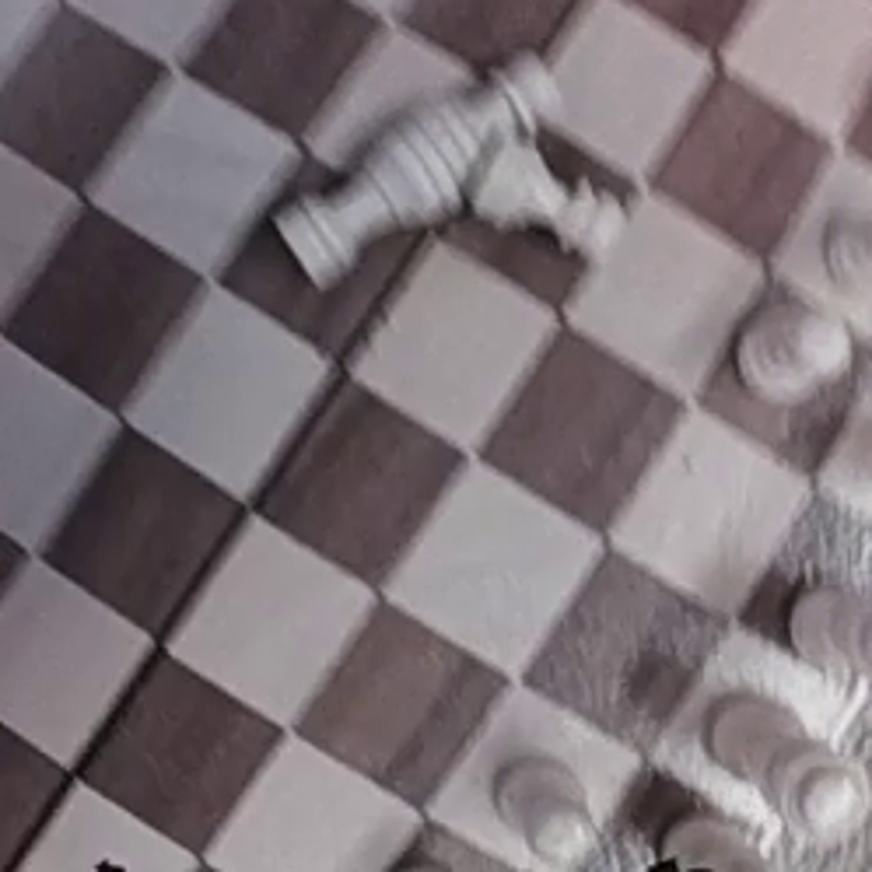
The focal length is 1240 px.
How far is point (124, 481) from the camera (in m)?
0.23
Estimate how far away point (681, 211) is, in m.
0.23
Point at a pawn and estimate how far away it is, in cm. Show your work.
Position in the image: (793, 351)
Edges: (754, 316), (824, 386)
Size in pixels = √((824 - 754)² + (386 - 316)²) = 99 px
True size ≈ 1.9 cm
Distance = focal length × true size / size in pixels = 1240 × 1.9 / 99 = 23.8 cm
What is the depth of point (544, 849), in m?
0.22
